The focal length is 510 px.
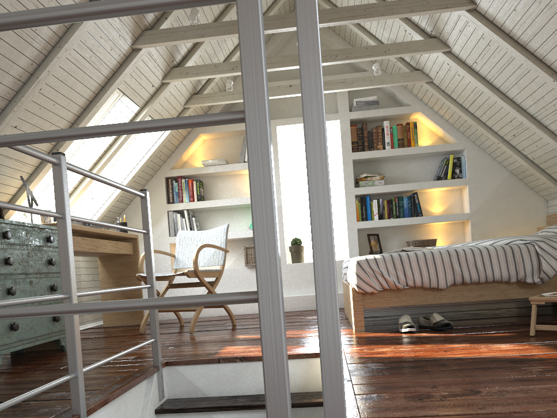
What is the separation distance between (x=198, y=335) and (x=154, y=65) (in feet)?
6.29

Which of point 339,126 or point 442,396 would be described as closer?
point 442,396

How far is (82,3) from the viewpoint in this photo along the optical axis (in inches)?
29.6

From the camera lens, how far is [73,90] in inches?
125

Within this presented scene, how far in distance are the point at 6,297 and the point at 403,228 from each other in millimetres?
3602

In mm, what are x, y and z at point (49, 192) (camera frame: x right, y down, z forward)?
(-1763, -127, 3942)

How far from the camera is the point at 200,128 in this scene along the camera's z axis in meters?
5.06

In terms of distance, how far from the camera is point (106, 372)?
2.20 metres

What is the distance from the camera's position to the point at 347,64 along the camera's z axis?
17.1 feet

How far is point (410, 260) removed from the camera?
2.92 meters

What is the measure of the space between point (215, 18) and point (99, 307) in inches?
143

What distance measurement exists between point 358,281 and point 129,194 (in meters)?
2.77

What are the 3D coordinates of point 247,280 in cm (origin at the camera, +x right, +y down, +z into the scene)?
(-30, 69, 486)

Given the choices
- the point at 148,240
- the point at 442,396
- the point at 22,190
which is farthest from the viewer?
the point at 22,190

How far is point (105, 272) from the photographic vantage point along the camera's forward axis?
449cm

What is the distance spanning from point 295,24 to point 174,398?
90.7 inches

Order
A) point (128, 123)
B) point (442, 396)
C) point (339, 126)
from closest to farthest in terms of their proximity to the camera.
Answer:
point (128, 123)
point (442, 396)
point (339, 126)

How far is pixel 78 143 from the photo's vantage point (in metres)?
3.93

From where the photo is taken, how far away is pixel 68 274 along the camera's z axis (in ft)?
5.13

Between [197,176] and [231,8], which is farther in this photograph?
[197,176]

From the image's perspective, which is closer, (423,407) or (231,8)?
(423,407)

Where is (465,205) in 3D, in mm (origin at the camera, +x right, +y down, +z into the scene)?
(1775, -24, 4871)

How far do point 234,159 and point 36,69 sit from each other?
257cm
